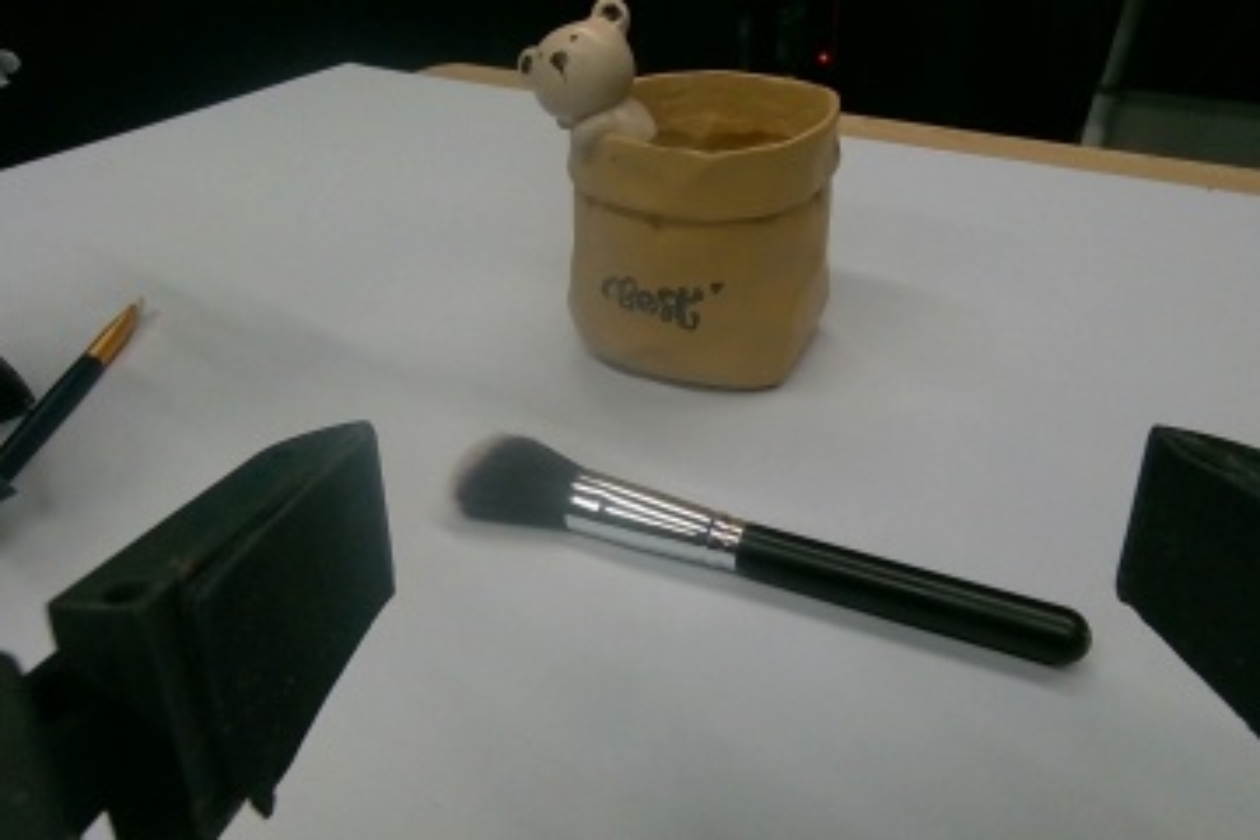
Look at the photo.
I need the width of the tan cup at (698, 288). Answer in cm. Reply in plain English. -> That'd be about 7.1 cm.
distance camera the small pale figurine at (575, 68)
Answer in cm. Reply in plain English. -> 19.0 cm, roughly.
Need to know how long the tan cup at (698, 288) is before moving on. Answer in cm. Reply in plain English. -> That's around 10.0 cm.
